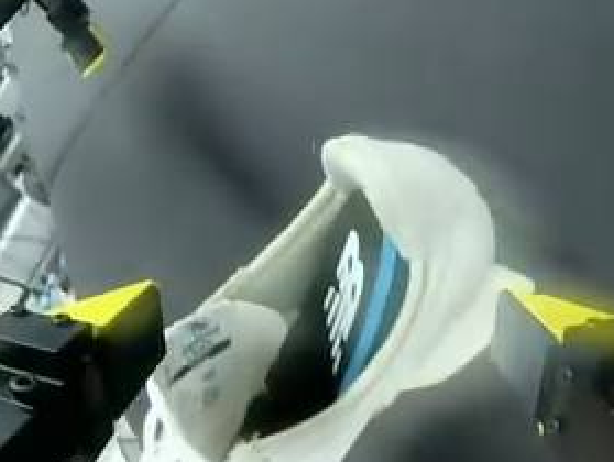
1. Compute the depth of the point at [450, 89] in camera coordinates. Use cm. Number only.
26.9
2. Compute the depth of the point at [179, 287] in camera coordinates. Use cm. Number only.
35.1
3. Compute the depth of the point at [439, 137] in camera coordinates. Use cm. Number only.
26.5
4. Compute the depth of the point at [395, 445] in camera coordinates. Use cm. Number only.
23.0
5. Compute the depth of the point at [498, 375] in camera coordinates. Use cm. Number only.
21.2
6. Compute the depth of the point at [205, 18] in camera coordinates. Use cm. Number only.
45.4
